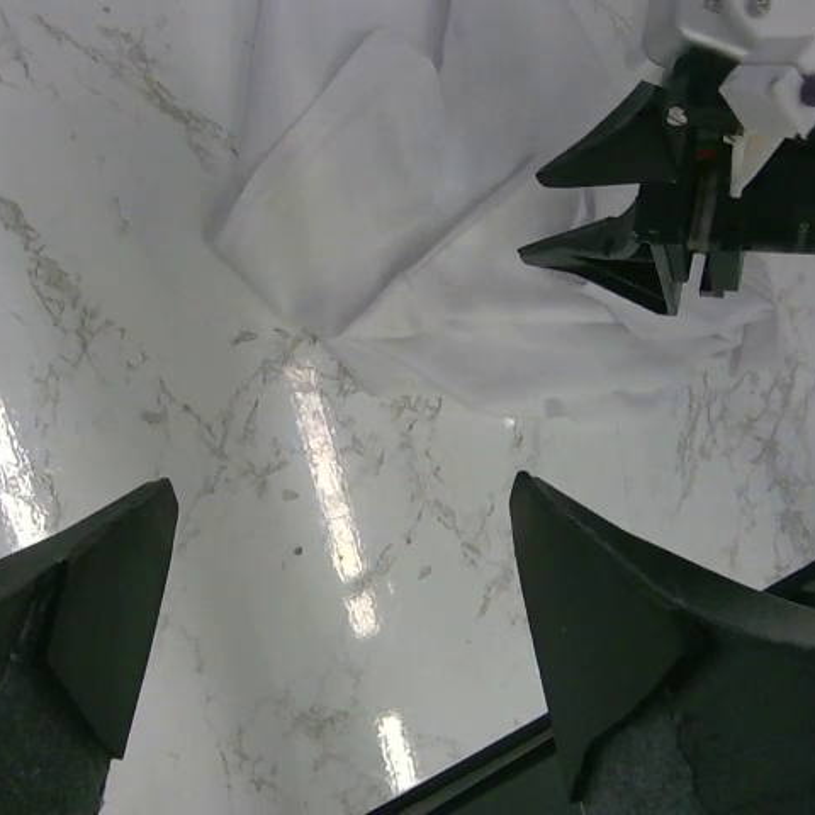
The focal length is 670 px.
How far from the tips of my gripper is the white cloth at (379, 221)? 10.3 inches
